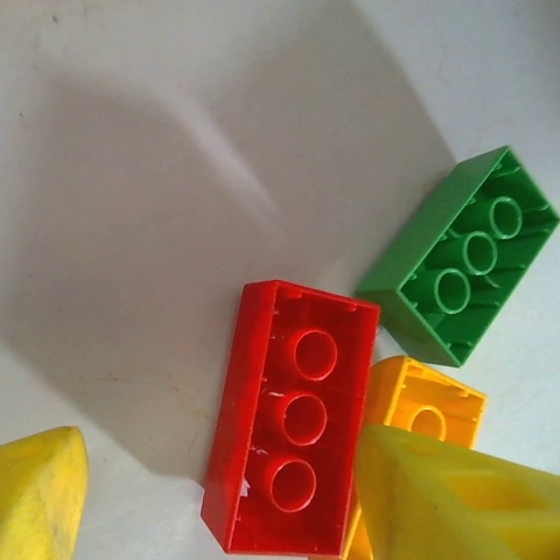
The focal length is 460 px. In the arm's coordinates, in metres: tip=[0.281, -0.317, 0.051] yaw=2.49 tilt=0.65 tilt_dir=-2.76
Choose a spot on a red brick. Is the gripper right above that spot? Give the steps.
Red brick: pixel (292, 419)
Spot straight below the gripper: (177, 420)
Offset right in the picture ≈ 0.024 m
Offset up in the picture ≈ 0.002 m
Picture right, in the arm's axes = (cos(yaw), sin(yaw)) = (cos(2.49), sin(2.49)) = (-0.795, 0.606)
Picture up, in the arm's axes = (-sin(yaw), cos(yaw)) = (-0.606, -0.795)
Move = offset right · picture right + offset up · picture up = 0.024 · (-0.795, 0.606) + 0.002 · (-0.606, -0.795) = (-0.020, 0.013) m
Goal = tip + move = (0.281, -0.317) + (-0.020, 0.013) = (0.261, -0.304) m
Length of the move = √((-0.020)² + 0.013²) = 0.024 m
Lined up (within 0.02 m)? 0.024 ≥ 0.02, so no
